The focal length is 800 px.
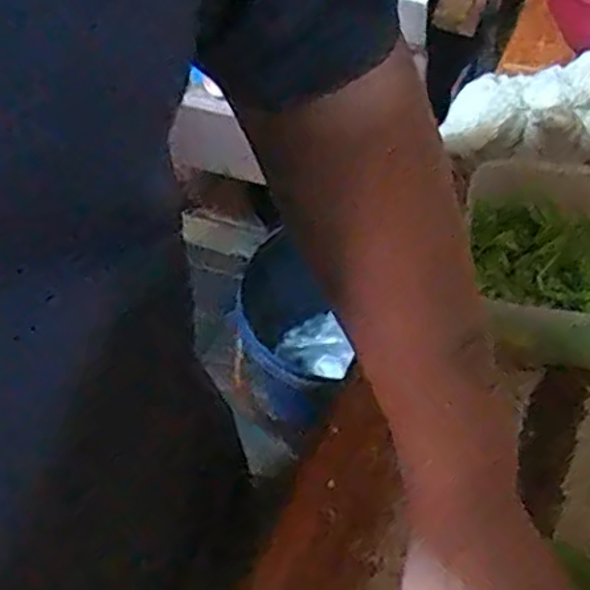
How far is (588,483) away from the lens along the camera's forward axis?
51.4 centimetres

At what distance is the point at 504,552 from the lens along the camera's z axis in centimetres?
34.0

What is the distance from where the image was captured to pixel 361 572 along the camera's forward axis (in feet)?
1.62

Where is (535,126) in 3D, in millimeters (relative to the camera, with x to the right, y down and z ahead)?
(208, -146, 665)

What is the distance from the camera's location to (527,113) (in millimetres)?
680

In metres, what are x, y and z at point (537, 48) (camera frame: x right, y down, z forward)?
(0.257, -0.261, 0.809)

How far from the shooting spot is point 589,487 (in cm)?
51.3

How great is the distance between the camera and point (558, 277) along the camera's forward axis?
1.866 feet

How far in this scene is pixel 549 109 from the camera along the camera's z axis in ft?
2.17

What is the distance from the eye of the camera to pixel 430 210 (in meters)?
0.35

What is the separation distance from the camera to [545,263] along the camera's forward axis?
579mm

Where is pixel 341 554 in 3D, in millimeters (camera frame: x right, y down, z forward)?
(31, 162, 503)
